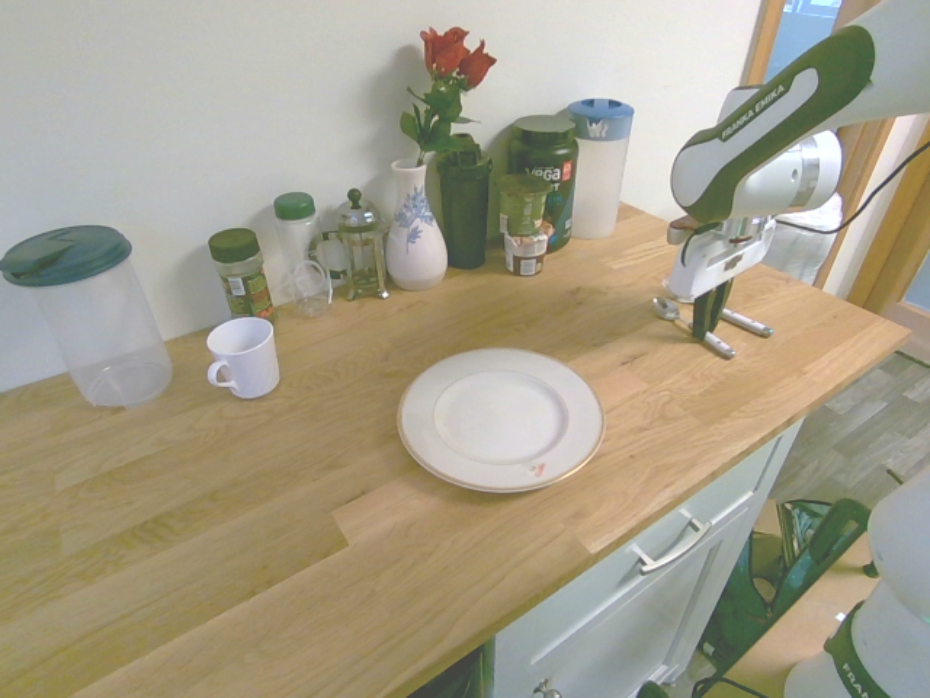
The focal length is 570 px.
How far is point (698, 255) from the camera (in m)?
0.72
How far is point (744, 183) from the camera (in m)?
0.58
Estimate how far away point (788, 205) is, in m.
0.62
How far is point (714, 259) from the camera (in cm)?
75.4
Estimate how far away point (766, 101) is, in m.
0.51
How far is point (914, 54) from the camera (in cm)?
41.4
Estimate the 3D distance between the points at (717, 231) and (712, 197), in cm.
15.8
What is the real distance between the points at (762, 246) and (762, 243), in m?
0.006
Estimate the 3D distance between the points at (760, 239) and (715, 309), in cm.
11.4
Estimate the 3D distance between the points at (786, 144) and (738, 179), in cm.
6.3
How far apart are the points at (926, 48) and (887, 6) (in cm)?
5.0
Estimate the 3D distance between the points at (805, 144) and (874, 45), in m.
0.17
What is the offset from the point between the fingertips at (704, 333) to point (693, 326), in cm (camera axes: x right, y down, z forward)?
-2.1, -1.0, -1.5
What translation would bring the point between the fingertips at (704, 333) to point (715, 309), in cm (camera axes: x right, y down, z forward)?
1.0, -3.6, -1.8
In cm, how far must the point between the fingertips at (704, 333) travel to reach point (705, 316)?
5.2
